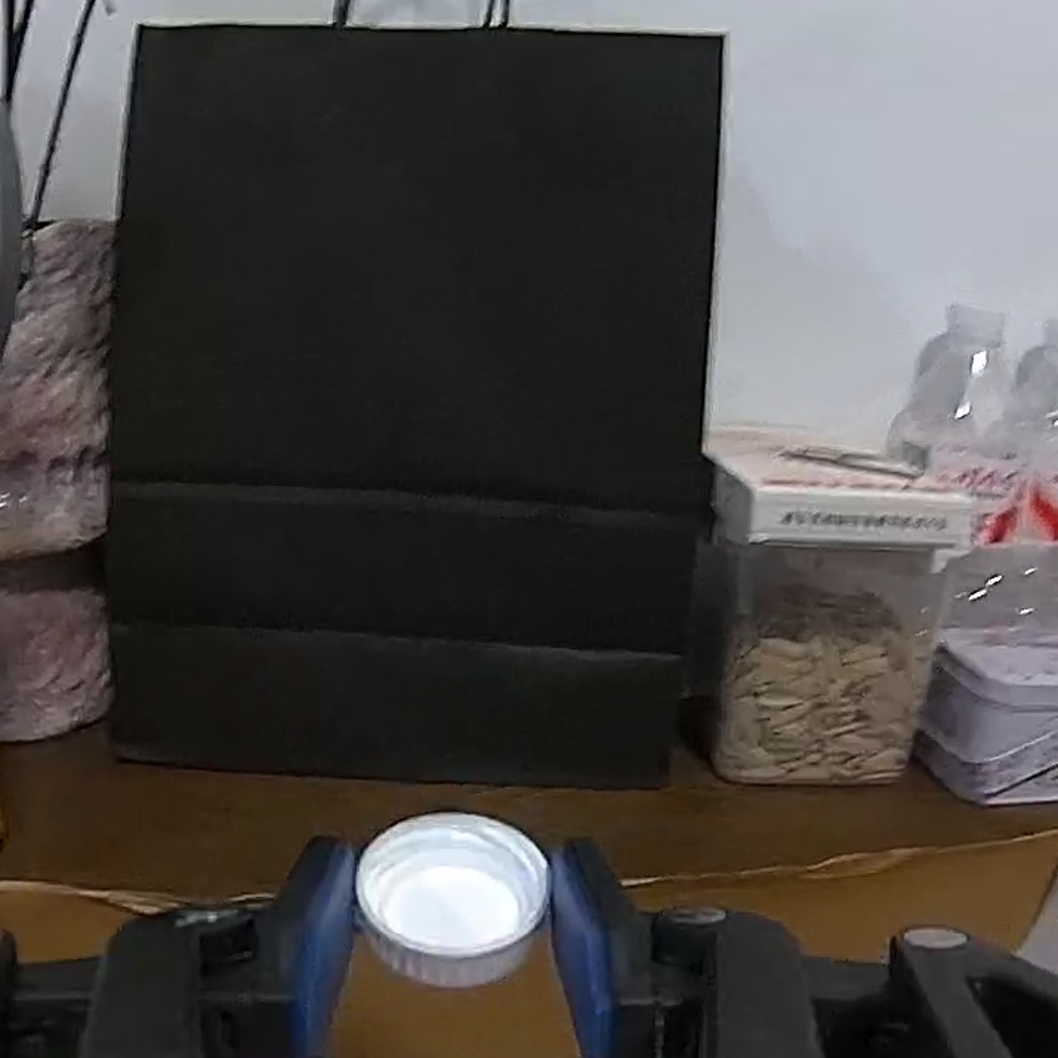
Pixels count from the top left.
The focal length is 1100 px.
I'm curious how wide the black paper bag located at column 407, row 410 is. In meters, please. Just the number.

0.251

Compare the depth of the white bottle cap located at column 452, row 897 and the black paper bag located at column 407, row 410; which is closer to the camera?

white bottle cap

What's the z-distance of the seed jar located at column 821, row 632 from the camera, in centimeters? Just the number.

46.5

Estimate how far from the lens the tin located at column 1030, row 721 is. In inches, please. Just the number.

18.1

